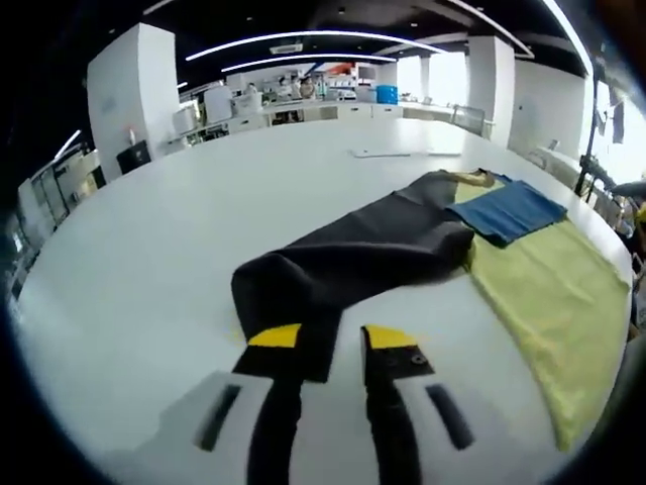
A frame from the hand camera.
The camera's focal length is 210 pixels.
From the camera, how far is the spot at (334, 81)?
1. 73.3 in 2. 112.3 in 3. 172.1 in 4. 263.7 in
3
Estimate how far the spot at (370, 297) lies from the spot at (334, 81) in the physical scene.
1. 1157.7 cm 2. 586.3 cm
2
